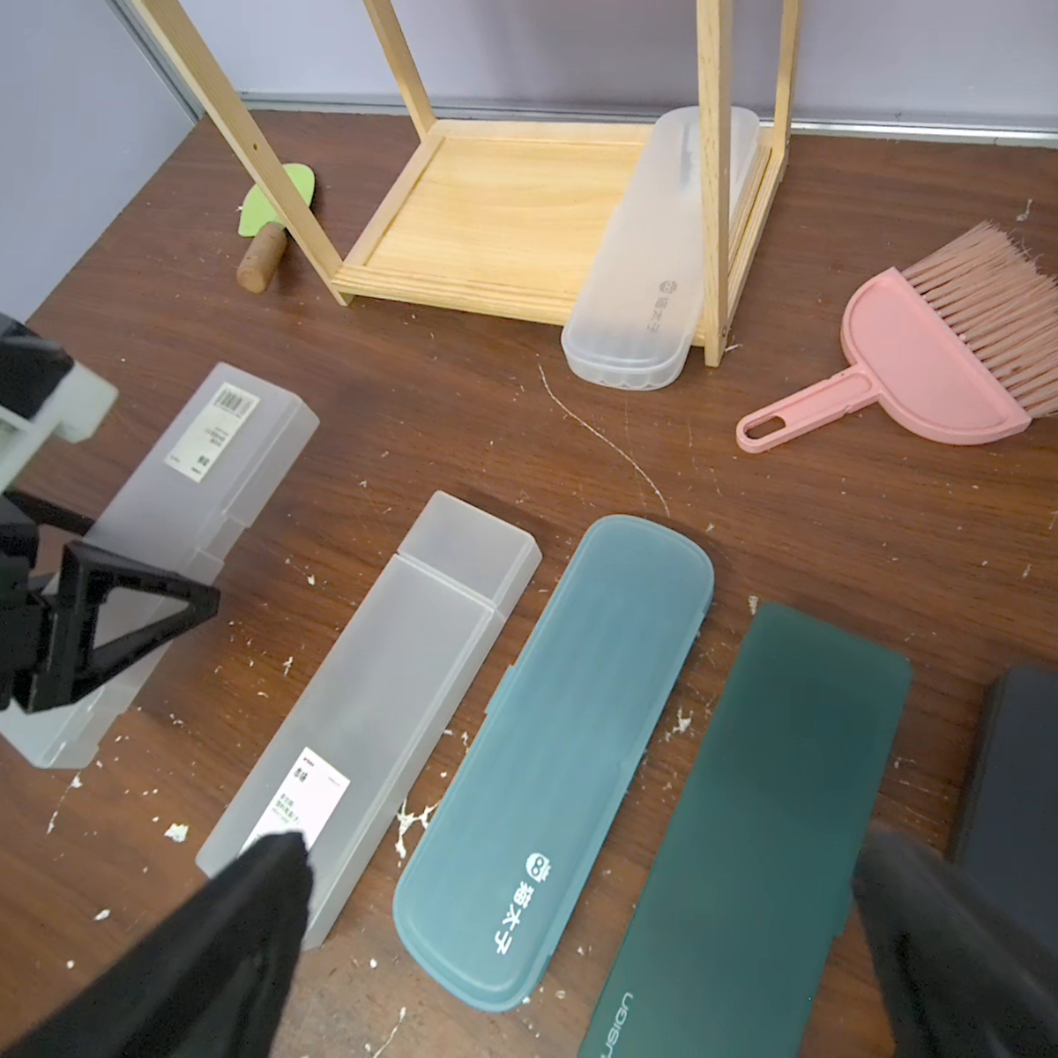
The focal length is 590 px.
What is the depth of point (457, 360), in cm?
43.6
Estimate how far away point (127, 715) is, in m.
0.37
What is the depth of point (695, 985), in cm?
22.9
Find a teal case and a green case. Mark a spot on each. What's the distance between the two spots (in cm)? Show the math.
Teal case: pixel (500, 865), depth ≈ 26.8 cm
Green case: pixel (741, 912), depth ≈ 23.7 cm
Offset in the image plane ≈ 9.9 cm
Depth offset = 26.8 - 23.7 = 3.1 cm
Distance = √(offset in the image plane² + depth offset²) = √(9.9² + 3.1²) = 10.4 cm
